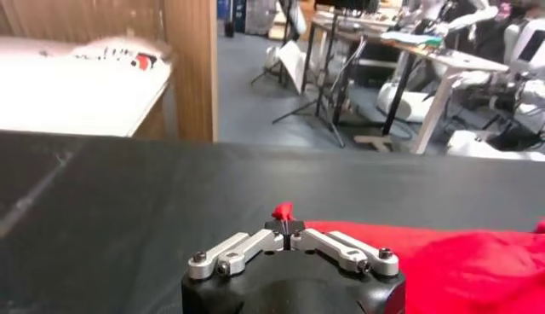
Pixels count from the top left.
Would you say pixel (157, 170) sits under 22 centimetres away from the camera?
no
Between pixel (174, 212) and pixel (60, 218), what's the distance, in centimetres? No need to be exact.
Looks like 12 centimetres.
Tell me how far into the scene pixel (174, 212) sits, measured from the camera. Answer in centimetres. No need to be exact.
About 32 centimetres.
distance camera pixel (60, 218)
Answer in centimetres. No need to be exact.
Roughly 30 centimetres.
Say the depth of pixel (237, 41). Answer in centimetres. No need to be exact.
Close to 514 centimetres.
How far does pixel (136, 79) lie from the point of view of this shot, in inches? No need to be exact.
27 inches from the camera.
